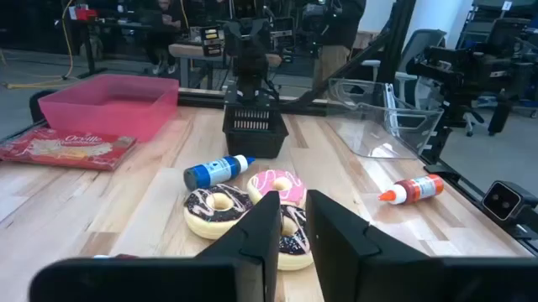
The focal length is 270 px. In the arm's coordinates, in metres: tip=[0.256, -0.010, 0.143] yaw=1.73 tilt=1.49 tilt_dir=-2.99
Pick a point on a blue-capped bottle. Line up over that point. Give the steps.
Blue-capped bottle: at (208, 174)
Where the gripper would land: below the image
Error right in the image ~ -0.084 m
Error up in the image ~ 0.238 m
Image right, in the arm's axes = (cos(yaw), sin(yaw)) = (cos(1.73), sin(1.73)) = (-0.159, 0.987)
Image up, in the arm's axes = (-sin(yaw), cos(yaw)) = (-0.987, -0.159)
Move = error right * image right + error up * image up = -0.084 * (-0.159, 0.987) + 0.238 * (-0.987, -0.159) = (-0.222, -0.121) m
Target = tip + move = (0.256, -0.010) + (-0.222, -0.121) = (0.034, -0.131) m
Length of the move = sqrt((-0.222)**2 + (-0.121)**2) = 0.253 m
Lined up already (within 0.02 m)? 0.253 >= 0.02, so no
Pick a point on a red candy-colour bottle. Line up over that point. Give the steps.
Red candy-colour bottle: at (409, 190)
Where the gripper would land: below the image
Error right in the image ~ 0.208 m
Error up in the image ~ 0.248 m
Image right, in the arm's axes = (cos(yaw), sin(yaw)) = (cos(1.73), sin(1.73)) = (-0.159, 0.987)
Image up, in the arm's axes = (-sin(yaw), cos(yaw)) = (-0.987, -0.159)
Move = error right * image right + error up * image up = 0.208 * (-0.159, 0.987) + 0.248 * (-0.987, -0.159) = (-0.278, 0.166) m
Target = tip + move = (0.256, -0.010) + (-0.278, 0.166) = (-0.022, 0.156) m
Length of the move = sqrt((-0.278)**2 + 0.166**2) = 0.324 m
Lined up already (within 0.02 m)? 0.324 >= 0.02, so no
